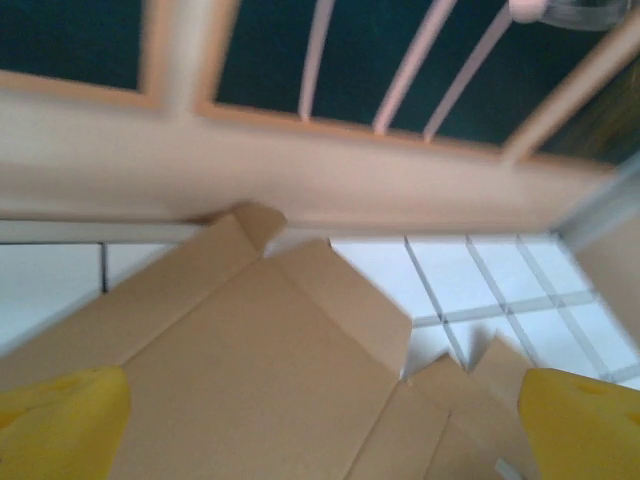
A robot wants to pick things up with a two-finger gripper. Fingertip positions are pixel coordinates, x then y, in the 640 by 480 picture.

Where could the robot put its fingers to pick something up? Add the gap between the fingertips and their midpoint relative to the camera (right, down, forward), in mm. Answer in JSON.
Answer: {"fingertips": [[448, 345], [448, 377]], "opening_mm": 33, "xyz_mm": [121, 110, 364]}

